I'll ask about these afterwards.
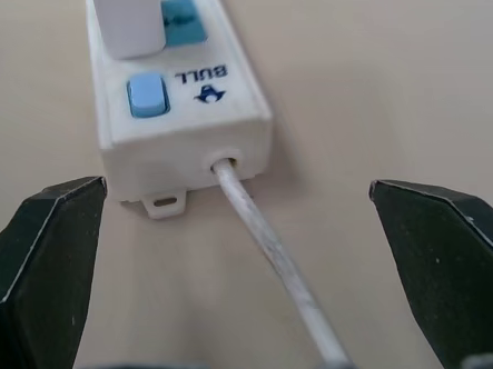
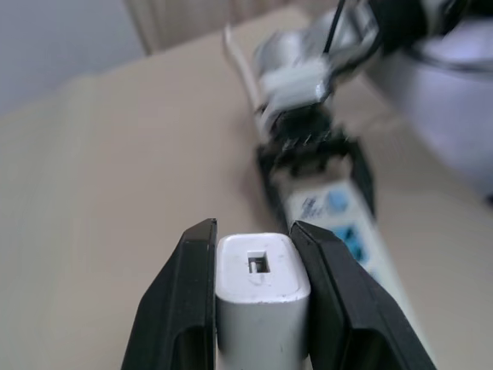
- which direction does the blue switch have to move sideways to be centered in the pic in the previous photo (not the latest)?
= right
